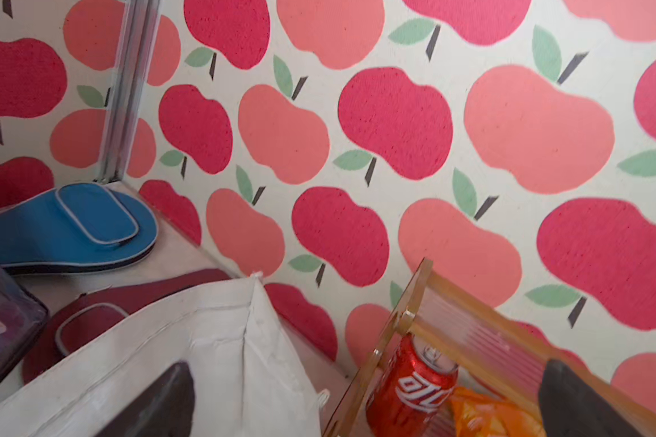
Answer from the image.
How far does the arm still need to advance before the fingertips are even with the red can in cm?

18 cm.

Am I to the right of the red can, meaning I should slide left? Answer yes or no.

No.

